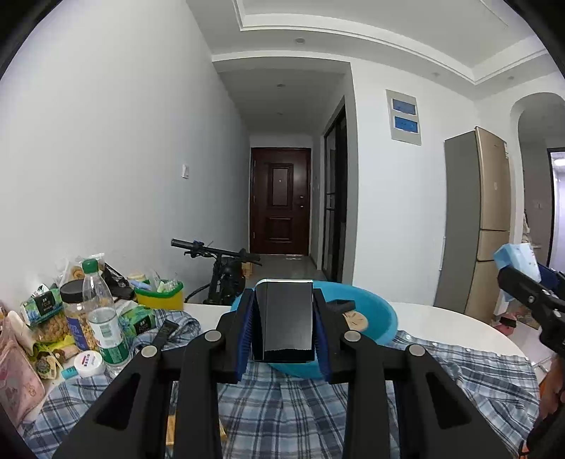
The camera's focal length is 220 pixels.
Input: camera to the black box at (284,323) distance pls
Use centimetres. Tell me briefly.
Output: The black box at (284,323) appears at a camera distance of 9.2 centimeters.
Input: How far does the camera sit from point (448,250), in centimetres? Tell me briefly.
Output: The z-distance from the camera to point (448,250) is 157.0 centimeters.
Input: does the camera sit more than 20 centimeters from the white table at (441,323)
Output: Yes
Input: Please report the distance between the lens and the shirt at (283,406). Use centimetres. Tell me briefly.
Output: Seen from the camera, the shirt at (283,406) lies at a depth of 26.5 centimeters.
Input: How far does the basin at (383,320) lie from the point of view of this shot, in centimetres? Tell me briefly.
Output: From the lens, the basin at (383,320) is about 39.7 centimeters away.
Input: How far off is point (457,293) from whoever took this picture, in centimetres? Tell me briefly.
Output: The z-distance from the camera to point (457,293) is 140.1 centimeters.
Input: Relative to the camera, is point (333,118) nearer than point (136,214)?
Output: No
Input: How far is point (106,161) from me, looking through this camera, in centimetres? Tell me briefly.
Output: In this image, the depth of point (106,161) is roughly 58.1 centimeters.
